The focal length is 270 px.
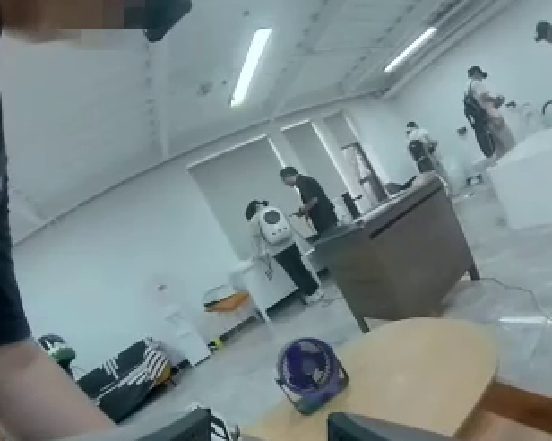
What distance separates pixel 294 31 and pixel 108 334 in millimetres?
4371

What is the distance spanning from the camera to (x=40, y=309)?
2.753 metres

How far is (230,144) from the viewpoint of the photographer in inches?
172.48

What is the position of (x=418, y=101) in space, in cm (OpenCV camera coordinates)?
(276.0, -244.2, 500.3)

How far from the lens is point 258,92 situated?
13.050 ft

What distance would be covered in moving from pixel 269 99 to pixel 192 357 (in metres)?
3.969

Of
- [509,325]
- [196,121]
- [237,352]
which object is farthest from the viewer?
[196,121]

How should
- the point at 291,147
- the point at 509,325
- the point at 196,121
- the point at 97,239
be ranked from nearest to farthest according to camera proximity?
1. the point at 509,325
2. the point at 97,239
3. the point at 196,121
4. the point at 291,147

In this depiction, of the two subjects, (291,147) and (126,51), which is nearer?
(126,51)

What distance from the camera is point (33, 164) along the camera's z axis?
231.0cm

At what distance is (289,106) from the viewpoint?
460.1 centimetres

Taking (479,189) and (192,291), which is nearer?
(192,291)

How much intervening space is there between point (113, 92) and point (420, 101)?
5.161 meters

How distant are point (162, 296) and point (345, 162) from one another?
396.2 centimetres

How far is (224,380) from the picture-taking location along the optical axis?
214.8cm

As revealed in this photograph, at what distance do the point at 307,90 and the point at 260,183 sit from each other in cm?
184.2

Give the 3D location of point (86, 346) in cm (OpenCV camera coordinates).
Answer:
(-250.2, 154.0, 284.0)

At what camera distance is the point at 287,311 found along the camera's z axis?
332.5cm

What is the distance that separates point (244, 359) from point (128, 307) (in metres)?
1.814

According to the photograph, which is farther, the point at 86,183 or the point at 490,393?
the point at 86,183

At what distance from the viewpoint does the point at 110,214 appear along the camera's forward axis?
3.421 m

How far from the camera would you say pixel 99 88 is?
85.97 inches

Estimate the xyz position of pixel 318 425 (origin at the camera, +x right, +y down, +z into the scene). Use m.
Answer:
(0.103, 0.476, 0.515)
